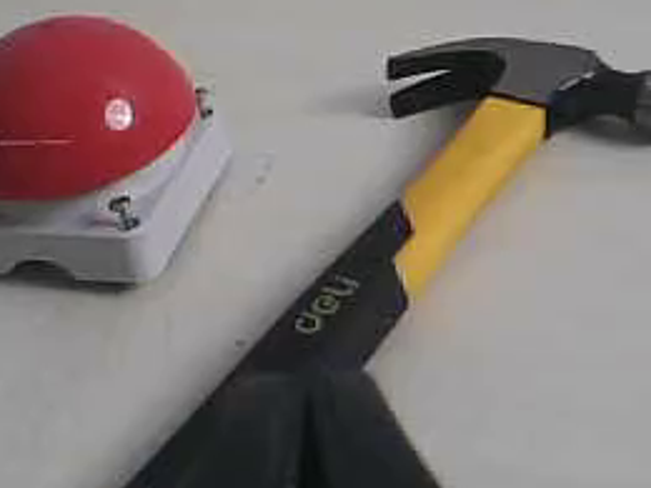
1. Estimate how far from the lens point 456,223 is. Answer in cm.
41.0 cm
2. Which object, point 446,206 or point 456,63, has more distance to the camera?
point 456,63
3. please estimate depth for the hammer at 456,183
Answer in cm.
41.8 cm
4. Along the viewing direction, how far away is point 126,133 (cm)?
41.5 cm
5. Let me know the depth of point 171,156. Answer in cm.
43.2 cm
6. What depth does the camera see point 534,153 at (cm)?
46.4 cm
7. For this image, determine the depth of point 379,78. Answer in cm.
51.9 cm
